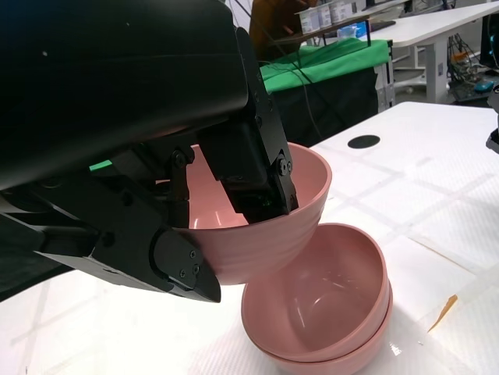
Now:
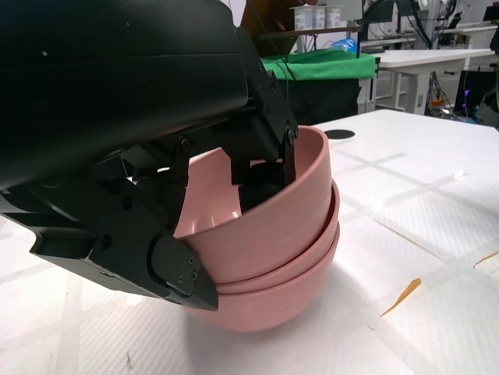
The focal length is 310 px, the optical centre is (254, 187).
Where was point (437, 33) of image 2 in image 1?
out of view
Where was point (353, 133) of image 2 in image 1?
[378, 139]
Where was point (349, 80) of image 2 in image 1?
[364, 70]
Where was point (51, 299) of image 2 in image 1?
[168, 344]
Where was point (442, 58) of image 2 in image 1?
[458, 22]
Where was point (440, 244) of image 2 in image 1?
[471, 258]
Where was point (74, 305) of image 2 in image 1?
[187, 347]
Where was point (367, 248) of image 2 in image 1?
[408, 268]
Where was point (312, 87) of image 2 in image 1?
[329, 86]
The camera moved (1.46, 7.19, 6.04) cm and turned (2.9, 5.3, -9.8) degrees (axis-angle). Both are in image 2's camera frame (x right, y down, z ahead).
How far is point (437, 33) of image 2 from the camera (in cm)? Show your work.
Match in image 1: out of view, so can't triangulate
Depth by eye ≈ 264.9 cm
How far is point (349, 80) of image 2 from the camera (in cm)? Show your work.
Match in image 1: (364, 70)
Lens distortion: small
With the camera's turn undone = (364, 70) rotated by (-2.9, -5.3, 9.8) degrees = (347, 108)
Disparity in y = 108 - 80 = 28 px
Pixels from centre = 108 - 187 = -79 px
Depth = (focal length × move down - pixels from centre × move ahead) / disparity = (310 × 7.19 - (-79) × 6.04) / 28 = (2228.9 - (-477.16)) / 28 = 2706.06 / 28 = 96.6 cm
